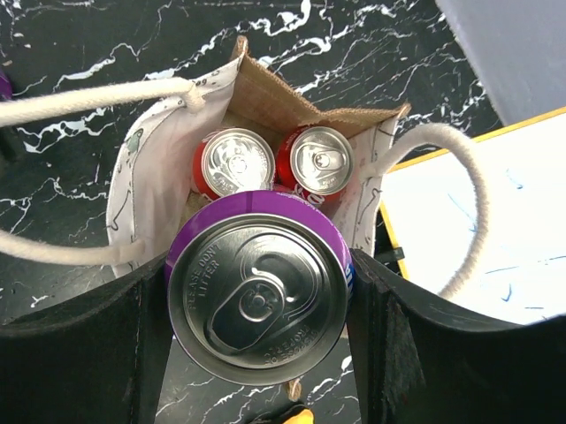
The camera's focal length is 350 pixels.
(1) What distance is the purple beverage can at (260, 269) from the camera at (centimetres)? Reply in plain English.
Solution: From the lens, the purple beverage can at (260, 269) is about 10.4 centimetres away.
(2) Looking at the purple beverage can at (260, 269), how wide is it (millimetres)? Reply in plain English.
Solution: A gripper closing on the purple beverage can at (260, 269) needs an opening of about 57 millimetres.
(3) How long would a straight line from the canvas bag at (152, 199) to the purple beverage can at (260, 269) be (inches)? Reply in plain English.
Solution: The distance from the canvas bag at (152, 199) to the purple beverage can at (260, 269) is 7.5 inches.
